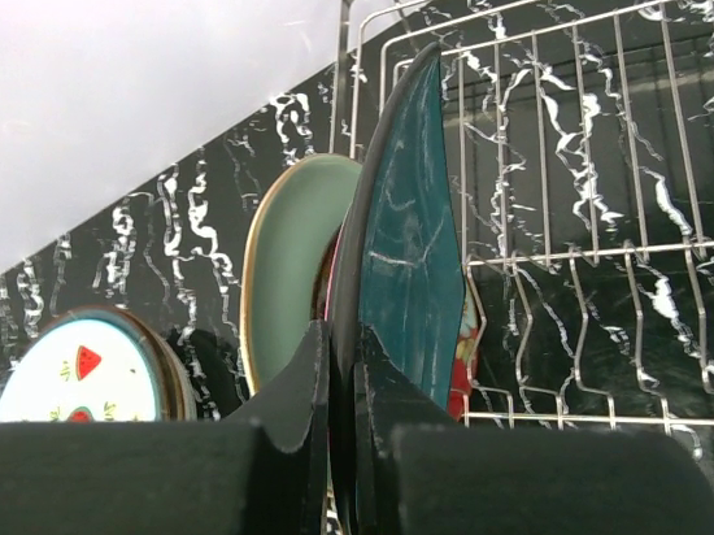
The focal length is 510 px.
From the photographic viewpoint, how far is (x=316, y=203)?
0.885 ft

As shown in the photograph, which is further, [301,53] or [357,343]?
[301,53]

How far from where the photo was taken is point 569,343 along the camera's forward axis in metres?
0.357

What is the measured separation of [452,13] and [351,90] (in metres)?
0.118

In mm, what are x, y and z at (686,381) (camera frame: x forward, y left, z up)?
(323, -212, -73)

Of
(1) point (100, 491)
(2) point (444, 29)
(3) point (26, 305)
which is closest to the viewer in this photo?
(1) point (100, 491)

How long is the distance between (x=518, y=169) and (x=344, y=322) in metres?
0.330

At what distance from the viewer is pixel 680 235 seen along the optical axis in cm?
34.7

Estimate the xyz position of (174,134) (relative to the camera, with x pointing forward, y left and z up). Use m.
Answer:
(0.538, 0.195, 0.142)

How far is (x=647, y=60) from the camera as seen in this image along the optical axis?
390 mm

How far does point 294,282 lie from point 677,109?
0.315 metres

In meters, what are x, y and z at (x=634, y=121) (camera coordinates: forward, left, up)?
(0.381, -0.210, 0.111)

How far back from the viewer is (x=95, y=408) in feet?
1.461

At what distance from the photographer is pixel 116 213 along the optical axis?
1.943 feet

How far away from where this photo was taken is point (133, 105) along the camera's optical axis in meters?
0.490

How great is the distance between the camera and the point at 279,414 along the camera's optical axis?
8.1 cm

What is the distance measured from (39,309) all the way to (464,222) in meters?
0.513

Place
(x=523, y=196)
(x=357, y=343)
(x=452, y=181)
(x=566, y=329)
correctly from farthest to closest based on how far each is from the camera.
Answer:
(x=452, y=181)
(x=523, y=196)
(x=566, y=329)
(x=357, y=343)

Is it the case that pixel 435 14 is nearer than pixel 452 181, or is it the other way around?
pixel 452 181

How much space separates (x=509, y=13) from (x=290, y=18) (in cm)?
19.8

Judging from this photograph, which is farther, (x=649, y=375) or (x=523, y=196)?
(x=523, y=196)

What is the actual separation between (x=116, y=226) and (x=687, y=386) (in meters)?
0.572

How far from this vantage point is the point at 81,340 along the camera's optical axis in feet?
1.536
